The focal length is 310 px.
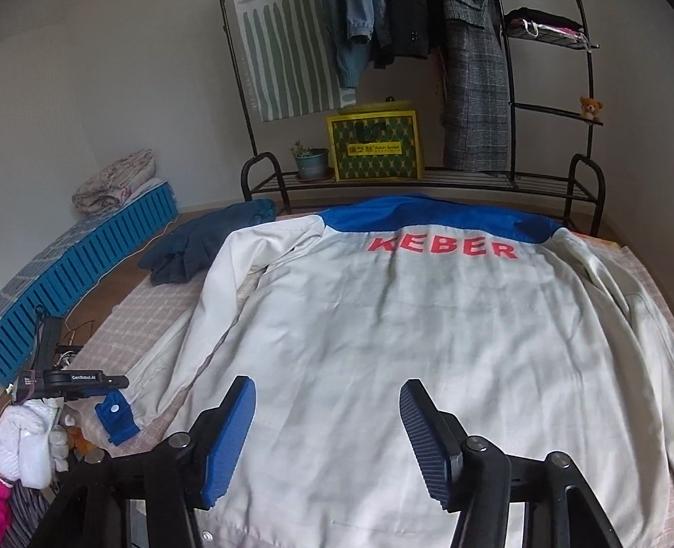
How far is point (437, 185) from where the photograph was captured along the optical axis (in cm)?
103.5

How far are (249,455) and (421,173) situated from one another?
1.021 metres

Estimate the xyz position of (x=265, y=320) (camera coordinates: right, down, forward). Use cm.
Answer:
(-9.7, 6.2, 40.1)

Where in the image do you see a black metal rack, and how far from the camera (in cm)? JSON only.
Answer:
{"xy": [421, 176], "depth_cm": 103.0}

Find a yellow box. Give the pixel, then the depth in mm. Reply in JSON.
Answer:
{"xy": [374, 144], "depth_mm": 1015}

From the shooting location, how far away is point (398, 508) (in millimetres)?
195

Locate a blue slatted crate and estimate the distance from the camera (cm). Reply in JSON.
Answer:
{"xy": [75, 275], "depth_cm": 130.1}

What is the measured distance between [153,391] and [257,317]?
0.188m

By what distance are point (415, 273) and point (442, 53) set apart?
30.40 inches

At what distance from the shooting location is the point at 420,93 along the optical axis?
1087mm

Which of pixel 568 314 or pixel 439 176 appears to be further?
pixel 439 176

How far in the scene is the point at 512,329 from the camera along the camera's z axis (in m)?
0.328

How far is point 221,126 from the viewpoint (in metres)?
1.611

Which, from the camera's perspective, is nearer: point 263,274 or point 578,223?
point 263,274

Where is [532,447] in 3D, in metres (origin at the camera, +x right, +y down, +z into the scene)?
(0.191, 0.160, 0.209)

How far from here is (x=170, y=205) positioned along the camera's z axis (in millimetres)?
1989

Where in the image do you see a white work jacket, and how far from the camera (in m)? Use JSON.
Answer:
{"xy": [396, 335], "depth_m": 0.345}

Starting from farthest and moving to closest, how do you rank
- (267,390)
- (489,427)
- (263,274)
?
(263,274) > (267,390) > (489,427)

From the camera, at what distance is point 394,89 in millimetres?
1093

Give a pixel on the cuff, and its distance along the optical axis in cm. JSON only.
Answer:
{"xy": [117, 416], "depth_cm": 30.2}

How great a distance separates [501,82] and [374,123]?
18.54 inches

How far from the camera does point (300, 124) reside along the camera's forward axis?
4.270 feet
